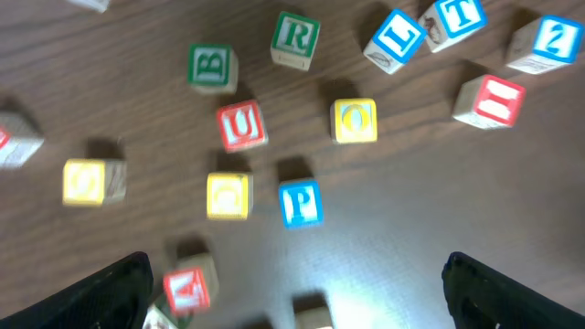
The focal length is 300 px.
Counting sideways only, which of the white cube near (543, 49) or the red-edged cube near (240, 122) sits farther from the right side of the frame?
the red-edged cube
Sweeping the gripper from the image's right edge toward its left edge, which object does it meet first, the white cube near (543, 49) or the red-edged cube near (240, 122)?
the white cube
